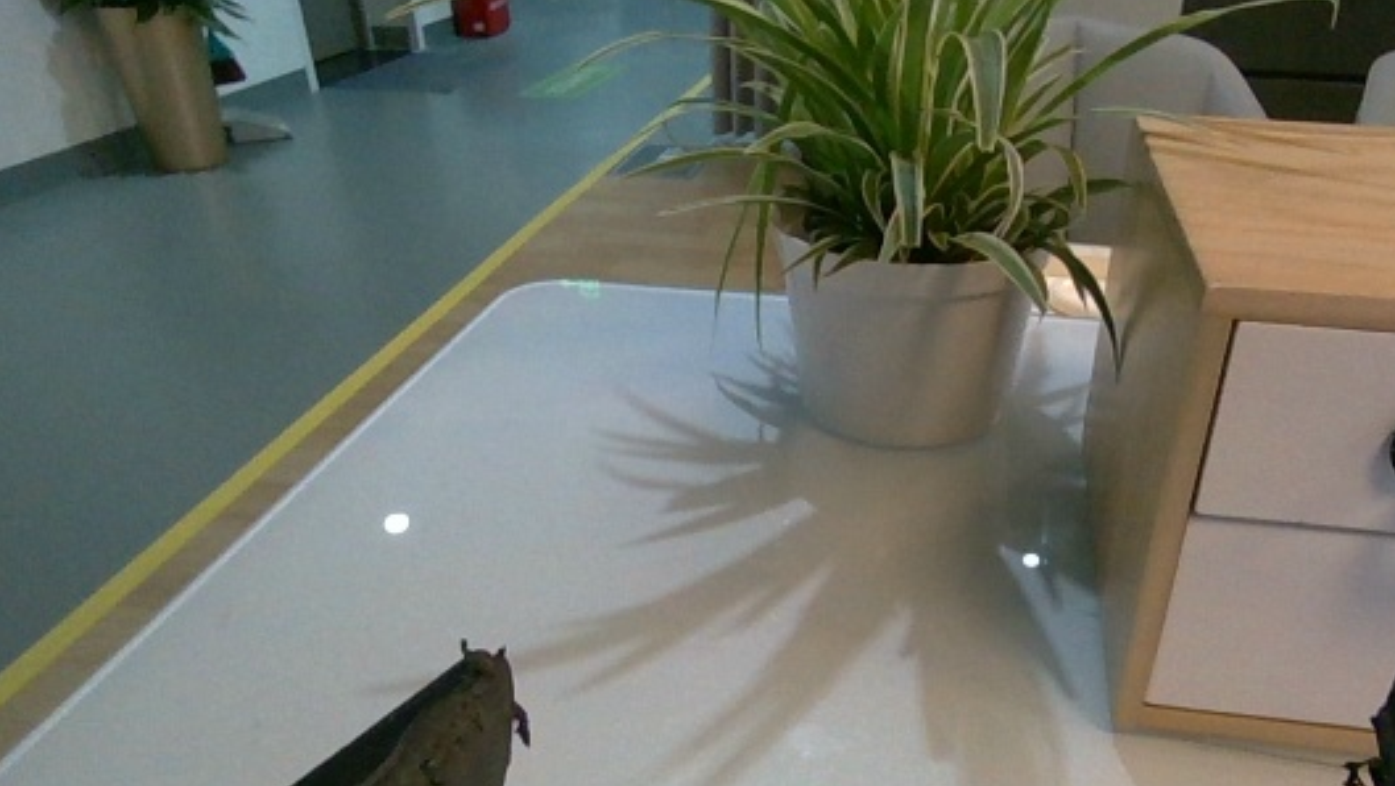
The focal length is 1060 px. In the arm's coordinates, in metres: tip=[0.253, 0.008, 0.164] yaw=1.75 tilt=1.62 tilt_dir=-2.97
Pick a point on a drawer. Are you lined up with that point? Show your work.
Drawer: at (1314, 433)
Where the gripper would land, going straight down: below the picture
Gap right in the picture ≈ 0.166 m
Gap up in the picture ≈ 0.261 m
Picture right, in the arm's axes = (cos(yaw), sin(yaw)) = (cos(1.75), sin(1.75)) = (-0.178, 0.984)
Picture up, in the arm's axes = (-sin(yaw), cos(yaw)) = (-0.984, -0.178)
Move = gap right × picture right + gap up × picture up = 0.166 × (-0.178, 0.984) + 0.261 × (-0.984, -0.178) = (-0.286, 0.117) m
New position = tip + move = (0.253, 0.008) + (-0.286, 0.117) = (-0.033, 0.125) m
Distance to move = √((-0.286)² + 0.117²) = 0.309 m
Lined up (within 0.02 m)? 0.309 ≥ 0.02, so no
